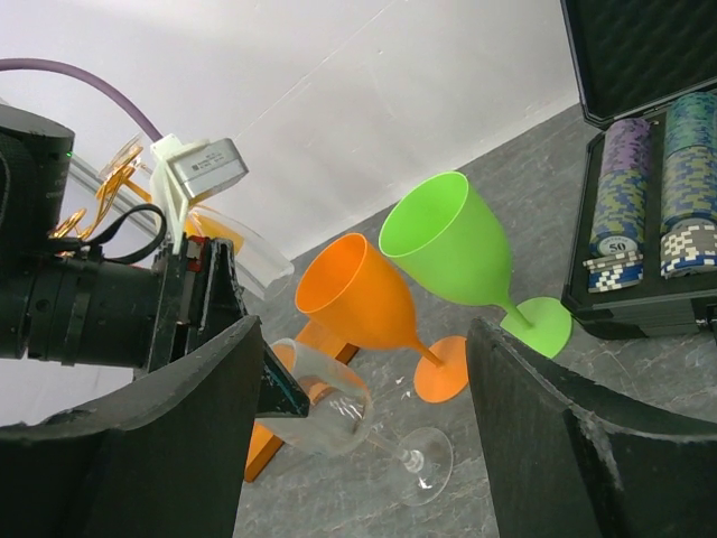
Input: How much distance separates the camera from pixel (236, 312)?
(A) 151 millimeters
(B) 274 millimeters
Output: (B) 274 millimeters
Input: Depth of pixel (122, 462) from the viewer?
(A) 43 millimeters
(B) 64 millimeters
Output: (B) 64 millimeters
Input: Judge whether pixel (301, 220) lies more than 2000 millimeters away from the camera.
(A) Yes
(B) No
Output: (B) No
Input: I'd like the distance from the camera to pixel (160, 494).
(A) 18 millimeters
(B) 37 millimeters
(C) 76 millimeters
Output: (C) 76 millimeters
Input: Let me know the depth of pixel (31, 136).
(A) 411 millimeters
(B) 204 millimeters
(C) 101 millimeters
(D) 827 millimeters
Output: (B) 204 millimeters
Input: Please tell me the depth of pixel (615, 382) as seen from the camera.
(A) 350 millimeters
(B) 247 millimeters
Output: (A) 350 millimeters
